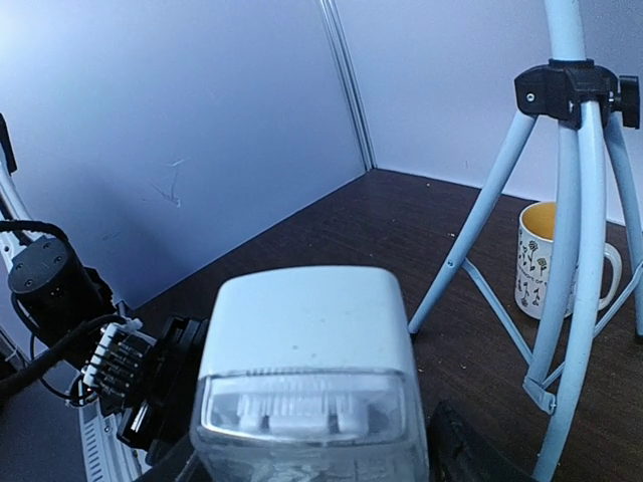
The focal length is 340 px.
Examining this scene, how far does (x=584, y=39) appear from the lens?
113mm

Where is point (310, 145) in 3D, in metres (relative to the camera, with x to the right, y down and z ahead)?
(-0.038, -0.231, 0.822)

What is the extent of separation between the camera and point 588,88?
0.109 metres

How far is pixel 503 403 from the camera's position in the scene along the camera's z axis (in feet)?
0.919

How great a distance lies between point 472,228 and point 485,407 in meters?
0.188

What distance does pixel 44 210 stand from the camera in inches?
19.49

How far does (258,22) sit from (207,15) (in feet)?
0.399

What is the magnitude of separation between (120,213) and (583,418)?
784 millimetres

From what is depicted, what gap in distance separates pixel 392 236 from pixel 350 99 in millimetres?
441

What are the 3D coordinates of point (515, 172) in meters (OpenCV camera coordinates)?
(0.372, -0.131, 0.592)

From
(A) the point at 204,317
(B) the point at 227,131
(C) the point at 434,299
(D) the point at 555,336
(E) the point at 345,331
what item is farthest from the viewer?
(B) the point at 227,131

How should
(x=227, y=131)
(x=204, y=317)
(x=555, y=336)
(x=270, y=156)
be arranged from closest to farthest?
(x=555, y=336) → (x=204, y=317) → (x=227, y=131) → (x=270, y=156)

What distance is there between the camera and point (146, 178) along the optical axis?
0.611 metres

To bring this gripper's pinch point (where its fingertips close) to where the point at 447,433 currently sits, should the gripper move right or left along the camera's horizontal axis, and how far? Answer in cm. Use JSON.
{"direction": "right", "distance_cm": 2.9}

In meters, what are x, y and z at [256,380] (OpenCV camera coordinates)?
(-0.011, 0.022, 0.050)

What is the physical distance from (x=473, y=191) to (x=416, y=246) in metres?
0.218

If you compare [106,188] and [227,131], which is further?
[227,131]

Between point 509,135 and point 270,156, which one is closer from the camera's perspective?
point 509,135

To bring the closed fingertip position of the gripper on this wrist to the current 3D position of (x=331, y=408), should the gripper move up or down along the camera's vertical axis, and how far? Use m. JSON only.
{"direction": "up", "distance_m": 0.029}

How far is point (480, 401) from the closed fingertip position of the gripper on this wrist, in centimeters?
27.3

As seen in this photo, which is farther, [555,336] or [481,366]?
[481,366]

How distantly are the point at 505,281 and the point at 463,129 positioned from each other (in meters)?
0.368

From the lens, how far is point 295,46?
72.1 cm

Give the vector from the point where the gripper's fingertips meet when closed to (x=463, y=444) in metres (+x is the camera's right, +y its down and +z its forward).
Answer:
(0.030, -0.007, -0.027)

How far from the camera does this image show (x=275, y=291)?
6.3 centimetres

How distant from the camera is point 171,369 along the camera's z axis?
0.194 meters

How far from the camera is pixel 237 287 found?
0.216 feet
